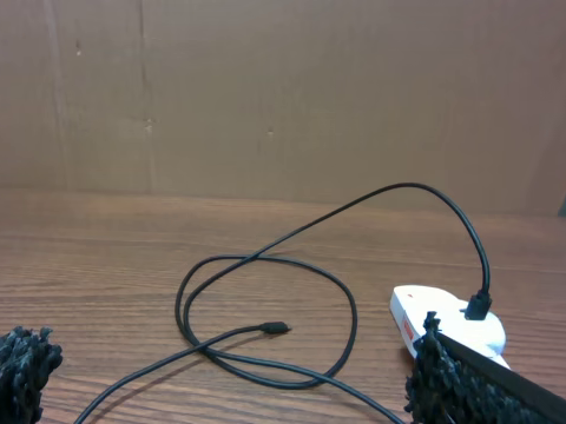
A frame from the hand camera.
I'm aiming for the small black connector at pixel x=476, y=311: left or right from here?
Right
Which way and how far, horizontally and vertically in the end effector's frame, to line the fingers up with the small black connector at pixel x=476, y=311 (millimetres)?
Right 185 millimetres, down 120 millimetres
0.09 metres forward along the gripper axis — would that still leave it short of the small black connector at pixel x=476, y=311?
Yes
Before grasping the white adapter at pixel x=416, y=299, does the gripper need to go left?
No
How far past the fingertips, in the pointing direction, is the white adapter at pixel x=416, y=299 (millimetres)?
~223 millimetres
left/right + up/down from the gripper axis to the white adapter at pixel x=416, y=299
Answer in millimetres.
Right 172 millimetres, down 156 millimetres
